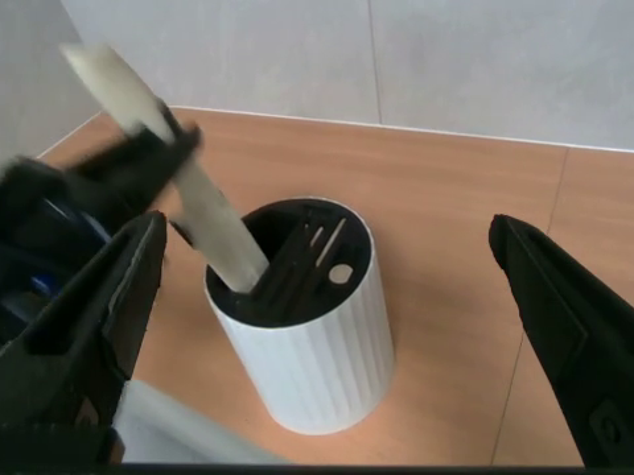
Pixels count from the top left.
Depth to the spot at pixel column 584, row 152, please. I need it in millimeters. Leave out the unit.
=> 722
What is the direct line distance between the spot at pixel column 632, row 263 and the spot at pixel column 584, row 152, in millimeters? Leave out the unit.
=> 245
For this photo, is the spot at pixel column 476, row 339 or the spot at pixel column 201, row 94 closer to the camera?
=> spot at pixel column 476, row 339
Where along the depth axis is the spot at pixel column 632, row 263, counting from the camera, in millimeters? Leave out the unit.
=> 554
